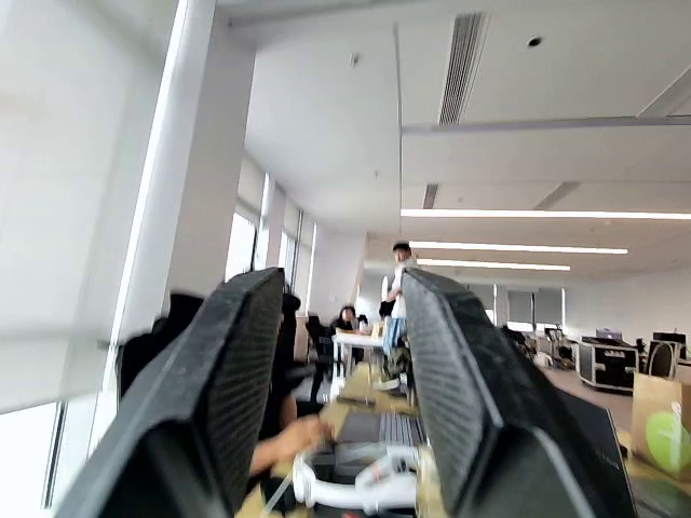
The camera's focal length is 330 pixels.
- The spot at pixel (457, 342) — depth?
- 6.1 centimeters.
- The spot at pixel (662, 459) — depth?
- 96.4 centimeters.
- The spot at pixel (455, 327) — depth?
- 6.3 centimeters.
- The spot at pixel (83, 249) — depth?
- 133.5 centimeters.
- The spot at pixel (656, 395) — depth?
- 102.4 centimeters.
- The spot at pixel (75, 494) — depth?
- 4.5 centimeters.
